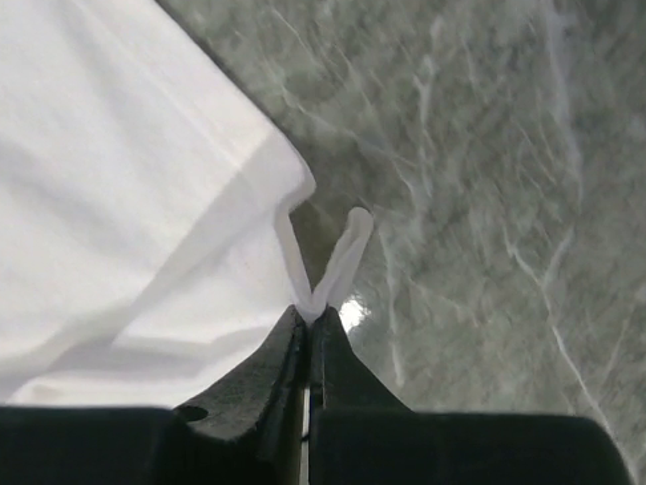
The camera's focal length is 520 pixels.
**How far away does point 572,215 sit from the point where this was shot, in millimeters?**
228 millimeters

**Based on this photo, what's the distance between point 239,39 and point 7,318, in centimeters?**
18.3 centimeters

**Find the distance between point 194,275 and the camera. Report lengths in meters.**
0.250 meters

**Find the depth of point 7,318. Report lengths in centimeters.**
26.6 centimeters

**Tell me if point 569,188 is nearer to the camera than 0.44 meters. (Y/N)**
Y

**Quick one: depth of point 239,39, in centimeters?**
21.9 centimeters

